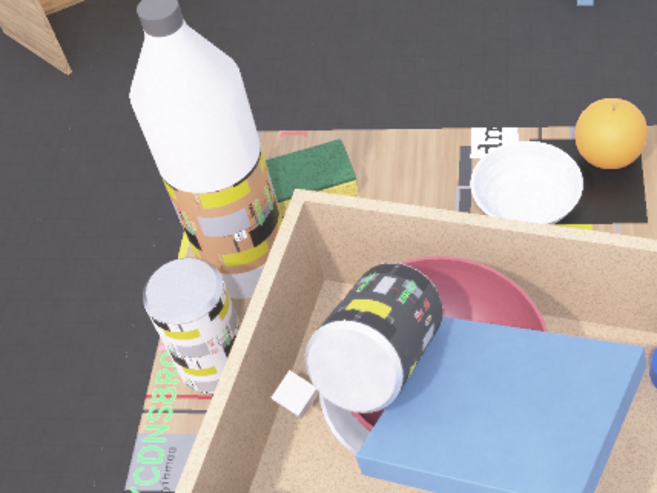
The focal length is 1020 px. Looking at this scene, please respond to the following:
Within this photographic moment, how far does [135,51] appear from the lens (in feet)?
8.386

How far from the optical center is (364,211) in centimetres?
86.0

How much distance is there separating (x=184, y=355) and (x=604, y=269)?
35.5cm

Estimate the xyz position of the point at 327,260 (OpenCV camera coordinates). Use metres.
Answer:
(0.000, 0.013, 0.937)

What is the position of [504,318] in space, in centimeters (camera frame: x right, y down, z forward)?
(14.5, 6.0, 83.4)

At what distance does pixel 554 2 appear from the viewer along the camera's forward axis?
8.072 ft

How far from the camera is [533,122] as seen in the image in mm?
2235

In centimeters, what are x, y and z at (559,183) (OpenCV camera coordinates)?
(22.5, -6.1, 98.4)

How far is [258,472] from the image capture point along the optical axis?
854 mm

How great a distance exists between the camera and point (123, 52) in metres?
2.559

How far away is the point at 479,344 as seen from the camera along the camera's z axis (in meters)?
0.776

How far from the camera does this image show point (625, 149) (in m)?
0.958

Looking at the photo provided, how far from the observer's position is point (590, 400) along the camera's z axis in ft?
2.290
